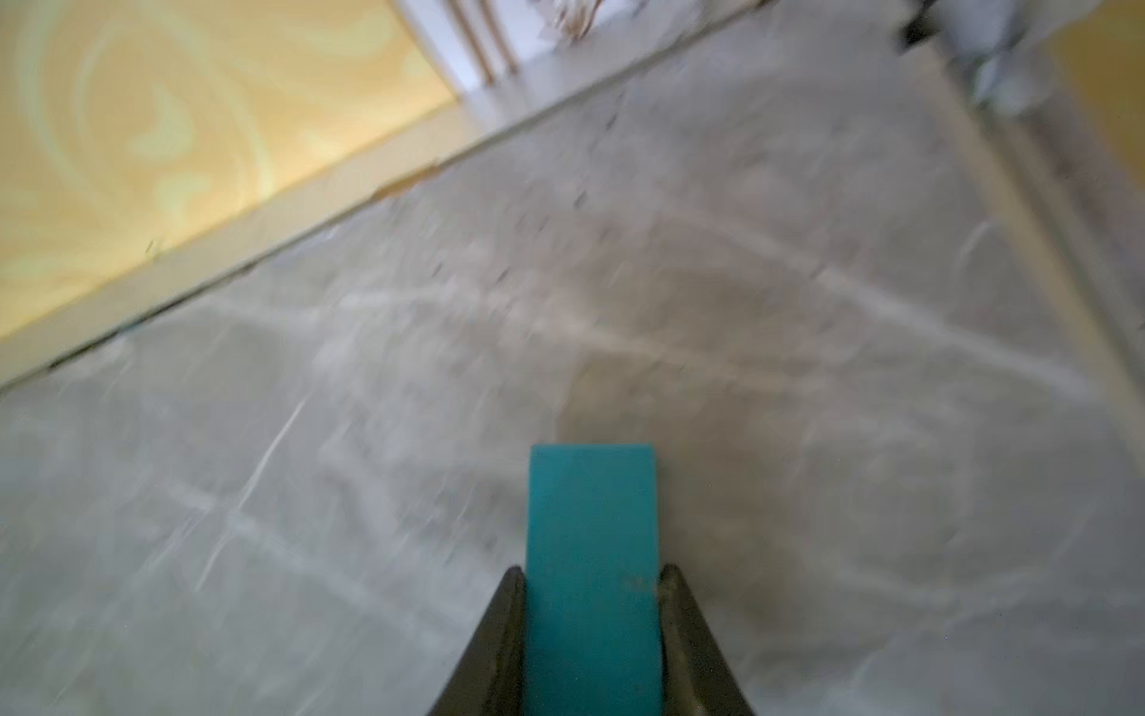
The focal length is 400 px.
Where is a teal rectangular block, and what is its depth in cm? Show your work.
Position in the image: (582, 637)
Opposite edges: (526, 580), (656, 580)
Span in pixels = 656 - 526 = 130 px
Actual span: about 2.7 cm
Depth = focal length * actual span / span in pixels = 400 * 2.7 / 130 = 8.3 cm
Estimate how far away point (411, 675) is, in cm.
11.4
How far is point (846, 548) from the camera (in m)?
0.096
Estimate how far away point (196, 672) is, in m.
0.129
